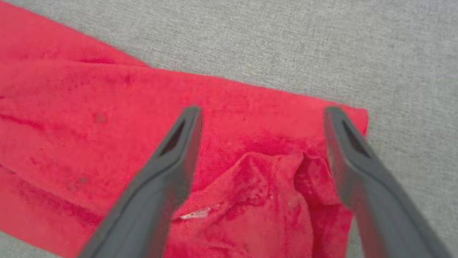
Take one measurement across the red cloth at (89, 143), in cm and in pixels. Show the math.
Physical size ~ 13.6 cm
Edge pixels: (54, 252), (119, 52)
Size in pixels = sqrt((119 - 54)**2 + (252 - 52)**2) = 210 px
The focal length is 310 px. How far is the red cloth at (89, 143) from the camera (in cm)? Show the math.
Distance = focal length * physical size / size in pixels = 310 * 13.6 / 210 = 20.1 cm
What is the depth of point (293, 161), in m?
0.170
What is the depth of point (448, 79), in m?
0.201
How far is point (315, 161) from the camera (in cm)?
17.4
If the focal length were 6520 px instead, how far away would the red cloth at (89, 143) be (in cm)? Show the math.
Distance = focal length * physical size / size in pixels = 6520 * 13.6 / 210 = 422.2 cm
